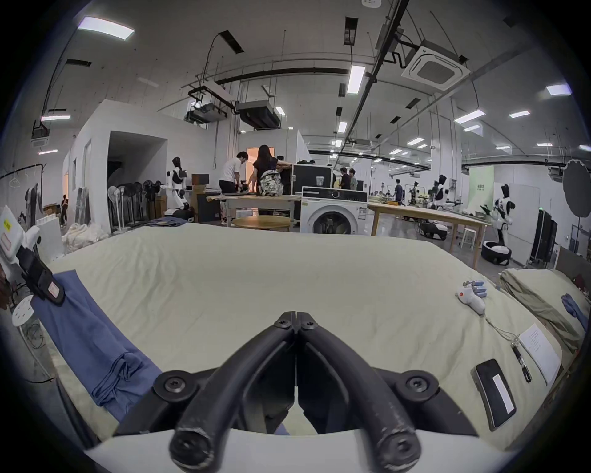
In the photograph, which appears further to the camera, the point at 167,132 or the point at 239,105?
the point at 239,105

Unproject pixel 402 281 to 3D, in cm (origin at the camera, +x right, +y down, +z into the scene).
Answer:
(35.9, 15.1, 50.4)

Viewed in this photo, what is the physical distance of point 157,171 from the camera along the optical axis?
3.918m

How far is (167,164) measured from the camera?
3.906 metres

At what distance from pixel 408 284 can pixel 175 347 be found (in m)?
0.650

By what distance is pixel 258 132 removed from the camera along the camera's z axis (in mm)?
6010

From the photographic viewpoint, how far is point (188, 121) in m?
4.468

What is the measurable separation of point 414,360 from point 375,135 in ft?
32.077

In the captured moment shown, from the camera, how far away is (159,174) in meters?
3.933

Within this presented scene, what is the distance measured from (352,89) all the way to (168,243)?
15.689 feet

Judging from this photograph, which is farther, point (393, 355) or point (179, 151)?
point (179, 151)

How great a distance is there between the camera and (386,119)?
683.7 cm

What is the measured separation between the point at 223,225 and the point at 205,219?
0.571 m

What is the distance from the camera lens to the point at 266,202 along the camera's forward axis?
1749 mm

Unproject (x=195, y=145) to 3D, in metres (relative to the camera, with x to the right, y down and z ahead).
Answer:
(-3.442, -3.145, 4.883)

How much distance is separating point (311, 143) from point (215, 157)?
15.793 feet

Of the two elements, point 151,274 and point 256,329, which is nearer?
point 256,329

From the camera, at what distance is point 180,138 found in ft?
13.641

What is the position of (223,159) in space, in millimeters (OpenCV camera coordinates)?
(-2616, -2831, 5681)

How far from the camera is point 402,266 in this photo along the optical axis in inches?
24.49

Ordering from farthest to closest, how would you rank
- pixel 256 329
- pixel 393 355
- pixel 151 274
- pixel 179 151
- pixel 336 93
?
pixel 336 93 → pixel 179 151 → pixel 151 274 → pixel 256 329 → pixel 393 355

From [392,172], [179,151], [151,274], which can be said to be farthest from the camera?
[392,172]

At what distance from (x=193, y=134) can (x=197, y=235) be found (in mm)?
5917
